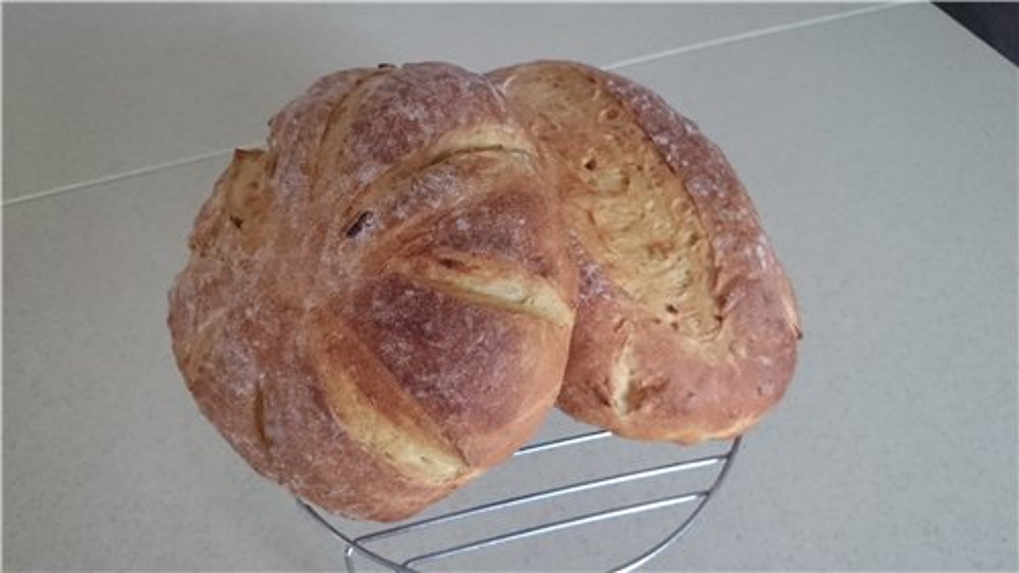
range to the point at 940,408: 86 cm.
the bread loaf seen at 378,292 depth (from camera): 67 cm.
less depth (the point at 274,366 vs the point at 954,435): The point at 274,366.
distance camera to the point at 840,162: 101 cm.
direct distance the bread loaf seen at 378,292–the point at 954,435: 37 cm.
